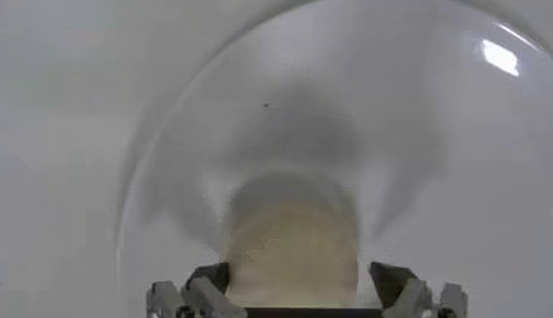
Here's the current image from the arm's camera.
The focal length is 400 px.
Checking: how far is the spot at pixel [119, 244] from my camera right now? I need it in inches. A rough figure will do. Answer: 9 in.
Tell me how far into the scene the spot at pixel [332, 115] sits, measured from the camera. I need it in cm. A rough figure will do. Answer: 25 cm.
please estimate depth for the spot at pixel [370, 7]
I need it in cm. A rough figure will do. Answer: 24 cm.
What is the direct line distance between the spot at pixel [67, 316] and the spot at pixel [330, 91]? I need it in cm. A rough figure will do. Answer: 21 cm.
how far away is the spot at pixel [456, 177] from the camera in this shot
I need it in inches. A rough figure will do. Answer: 10 in.
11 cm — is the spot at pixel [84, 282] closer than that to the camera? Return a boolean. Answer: False
